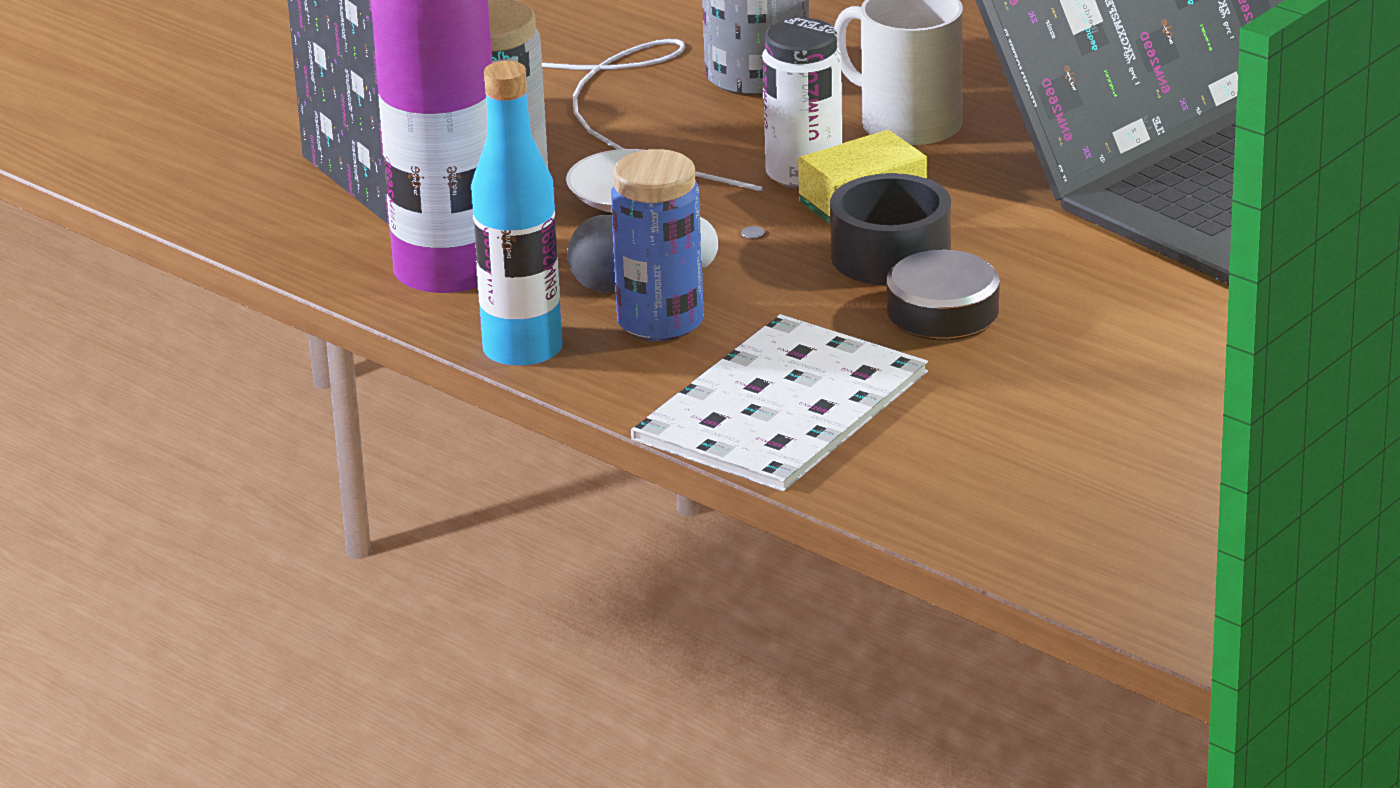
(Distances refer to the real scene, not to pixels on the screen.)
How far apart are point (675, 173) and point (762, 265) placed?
6.95 inches

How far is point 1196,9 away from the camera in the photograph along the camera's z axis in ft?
10.485

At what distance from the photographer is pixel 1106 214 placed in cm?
306.0

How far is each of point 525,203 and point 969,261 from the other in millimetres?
352

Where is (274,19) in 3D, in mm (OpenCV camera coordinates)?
(-375, -330, 3440)

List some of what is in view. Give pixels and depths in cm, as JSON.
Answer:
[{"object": "jar", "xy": [657, 245], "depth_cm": 288.9}, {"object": "bottle", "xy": [515, 229], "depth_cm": 285.5}]

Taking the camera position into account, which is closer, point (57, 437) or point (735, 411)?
point (735, 411)

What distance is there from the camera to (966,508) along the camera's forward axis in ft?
8.947

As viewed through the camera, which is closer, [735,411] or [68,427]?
[735,411]

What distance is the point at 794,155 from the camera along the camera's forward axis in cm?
311.6

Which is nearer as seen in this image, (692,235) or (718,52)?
(692,235)

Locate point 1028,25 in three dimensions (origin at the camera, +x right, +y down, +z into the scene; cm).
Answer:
(26.1, -29.2, 309.2)

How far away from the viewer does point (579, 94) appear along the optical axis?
3.295 meters

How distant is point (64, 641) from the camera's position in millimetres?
4266

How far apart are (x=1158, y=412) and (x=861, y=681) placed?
4.483 ft

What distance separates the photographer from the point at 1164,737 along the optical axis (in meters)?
4.050

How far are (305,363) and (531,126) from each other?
1.695m

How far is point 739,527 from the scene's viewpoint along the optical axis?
441.6 cm
